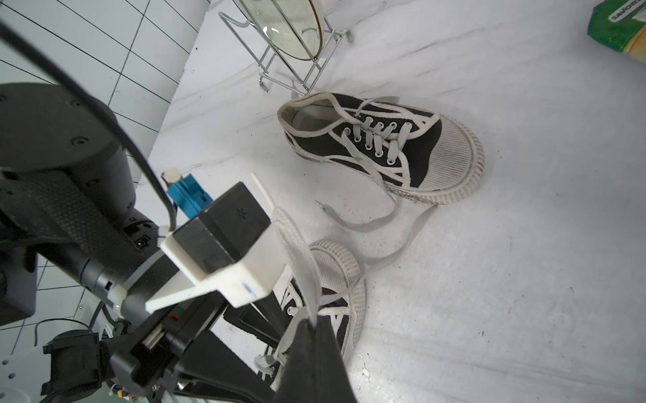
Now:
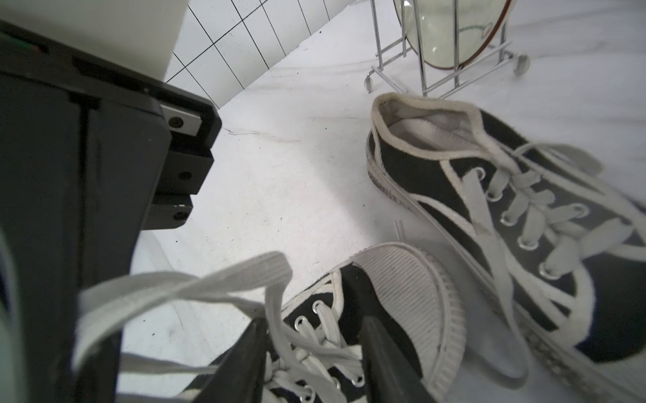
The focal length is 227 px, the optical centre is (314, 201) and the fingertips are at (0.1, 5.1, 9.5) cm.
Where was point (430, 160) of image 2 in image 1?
[323, 134]
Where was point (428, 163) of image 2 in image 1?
[323, 136]
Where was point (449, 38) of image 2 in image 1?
[298, 42]
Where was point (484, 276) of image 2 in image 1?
[372, 177]
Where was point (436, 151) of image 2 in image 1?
[324, 127]
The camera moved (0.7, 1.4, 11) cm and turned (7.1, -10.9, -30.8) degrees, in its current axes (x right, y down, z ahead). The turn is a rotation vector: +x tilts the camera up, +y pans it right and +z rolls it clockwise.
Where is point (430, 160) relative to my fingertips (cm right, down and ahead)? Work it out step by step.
In image 1: (323, 134)
Lens distortion: small, but non-square pixels can throw off triangulation
Depth ≈ 16.0 cm
Right of the camera ≈ 8.2 cm
Down from the camera ≈ -2.7 cm
From the fingertips = (right, down, depth) - fingertips = (8.2, -2.7, 16.0) - (0.1, 5.1, 9.5) = (8.1, -7.8, 6.5) cm
Between the fingers? no
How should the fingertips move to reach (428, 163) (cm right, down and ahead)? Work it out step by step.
In image 1: (323, 136)
Lens distortion: small, but non-square pixels can throw off triangulation
Depth ≈ 16.0 cm
Right of the camera ≈ 8.1 cm
Down from the camera ≈ -2.5 cm
From the fingertips = (right, down, depth) - fingertips = (8.1, -2.5, 16.0) - (0.1, 5.1, 9.5) = (8.0, -7.6, 6.5) cm
Between the fingers? no
